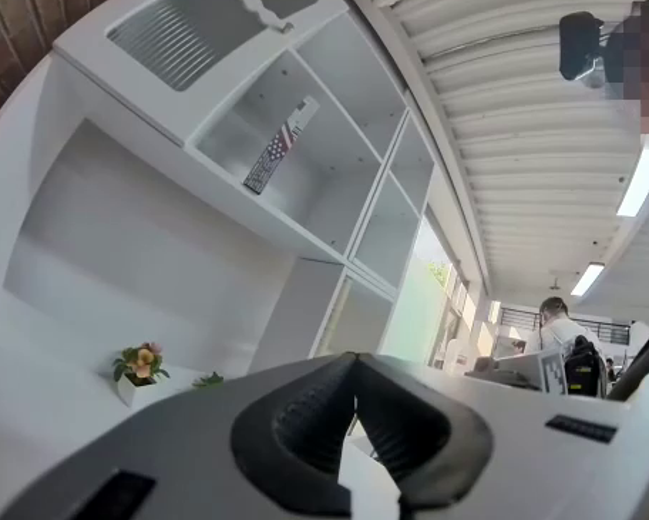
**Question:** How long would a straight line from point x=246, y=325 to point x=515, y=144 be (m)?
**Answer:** 2.35 m

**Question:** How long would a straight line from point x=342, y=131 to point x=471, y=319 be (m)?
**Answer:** 4.52 m

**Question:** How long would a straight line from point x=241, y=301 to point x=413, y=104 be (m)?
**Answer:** 1.70 m

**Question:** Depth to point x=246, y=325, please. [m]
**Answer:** 0.68 m

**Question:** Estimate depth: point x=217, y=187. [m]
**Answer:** 0.38 m

